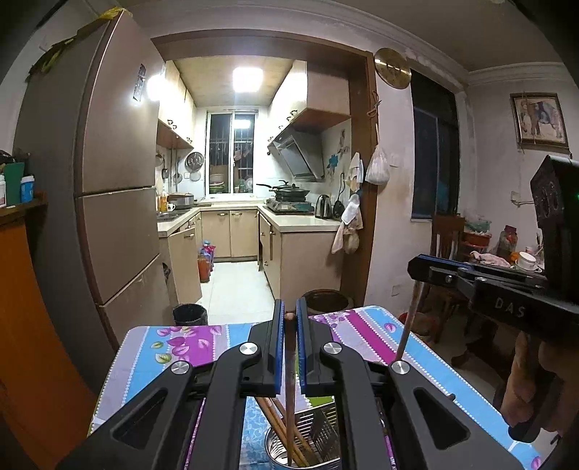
What is the direct line distance between the spot at (x=245, y=154) and the spot at (x=325, y=65)?
[1] 7 ft
[2] 13 ft
[1]
Give me the depth of the spot at (x=311, y=265).
[1] 22 ft
[2] 11 ft
[3] 6 ft
[3]
Would you say the spot at (x=245, y=154) sits under 20 ft away from the camera?
[1] Yes
[2] No
[1]
